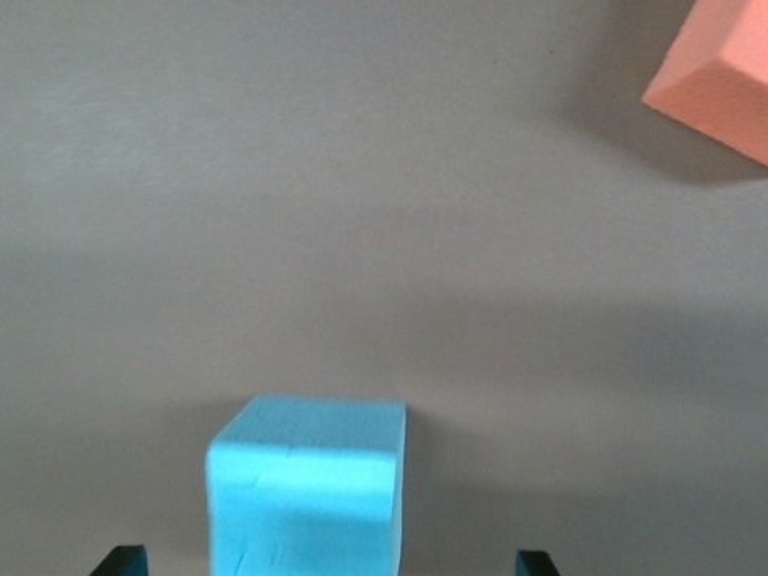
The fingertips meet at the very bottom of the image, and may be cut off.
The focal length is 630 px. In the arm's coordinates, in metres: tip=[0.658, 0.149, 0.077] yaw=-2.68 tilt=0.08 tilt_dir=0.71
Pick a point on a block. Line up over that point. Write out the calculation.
Block: pixel (304, 471)
Spot straight below the gripper: (348, 522)
Offset right in the picture ≈ -0.013 m
Offset up in the picture ≈ 0.015 m
Picture right, in the arm's axes = (cos(yaw), sin(yaw)) = (cos(-2.68), sin(-2.68)) = (-0.895, -0.445)
Picture up, in the arm's axes = (-sin(yaw), cos(yaw)) = (0.445, -0.895)
Move = offset right * picture right + offset up * picture up = -0.013 * (-0.895, -0.445) + 0.015 * (0.445, -0.895) = (0.018, -0.008) m
Target = tip + move = (0.658, 0.149) + (0.018, -0.008) = (0.676, 0.141) m
Length of the move = sqrt(0.018^2 + (-0.008)^2) = 0.01970 m
Already lined up (within 0.02 m)? 0.01970 < 0.02, so yes
